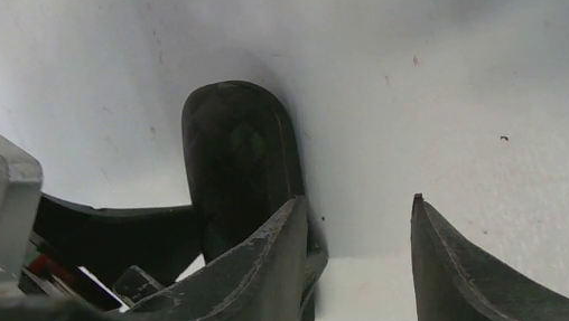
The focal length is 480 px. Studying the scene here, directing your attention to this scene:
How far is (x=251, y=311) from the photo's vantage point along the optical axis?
7.6 cm

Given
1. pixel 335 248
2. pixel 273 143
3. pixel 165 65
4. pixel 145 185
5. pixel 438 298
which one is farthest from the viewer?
pixel 145 185

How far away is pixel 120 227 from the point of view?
254mm

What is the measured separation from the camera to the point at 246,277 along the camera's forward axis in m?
0.088

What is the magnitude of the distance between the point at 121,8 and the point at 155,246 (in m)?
0.155

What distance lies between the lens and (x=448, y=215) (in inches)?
7.90

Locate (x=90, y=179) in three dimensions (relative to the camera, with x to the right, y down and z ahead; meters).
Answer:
(-0.168, 0.017, 0.456)

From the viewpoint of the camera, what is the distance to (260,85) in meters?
0.257

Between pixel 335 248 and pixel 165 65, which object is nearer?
pixel 335 248

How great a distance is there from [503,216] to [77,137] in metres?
0.371

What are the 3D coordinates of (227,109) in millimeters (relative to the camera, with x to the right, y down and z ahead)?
(-26, -25, 239)

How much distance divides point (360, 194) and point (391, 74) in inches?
2.52

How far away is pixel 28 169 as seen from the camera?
0.517 ft

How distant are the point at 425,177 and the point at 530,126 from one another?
5.2cm

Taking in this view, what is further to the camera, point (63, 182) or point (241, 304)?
point (63, 182)

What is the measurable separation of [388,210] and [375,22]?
3.42 inches

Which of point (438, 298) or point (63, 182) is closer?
point (438, 298)

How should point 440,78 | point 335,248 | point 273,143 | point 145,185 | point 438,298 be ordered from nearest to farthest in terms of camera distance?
point 438,298, point 440,78, point 273,143, point 335,248, point 145,185

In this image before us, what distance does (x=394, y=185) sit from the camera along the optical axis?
21.6cm

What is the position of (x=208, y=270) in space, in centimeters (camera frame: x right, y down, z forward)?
(-1.4, 2.1, 9.5)

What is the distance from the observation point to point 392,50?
0.632ft

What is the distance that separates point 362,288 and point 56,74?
1.028 ft

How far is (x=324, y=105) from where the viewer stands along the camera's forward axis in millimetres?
230
